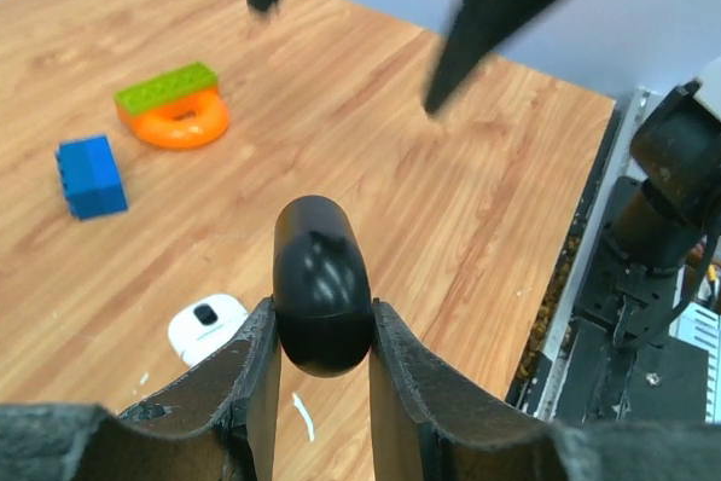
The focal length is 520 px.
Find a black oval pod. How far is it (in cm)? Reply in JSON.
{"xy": [321, 287], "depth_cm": 13.0}
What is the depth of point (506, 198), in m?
0.495
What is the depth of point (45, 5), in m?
0.630
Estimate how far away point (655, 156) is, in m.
0.380
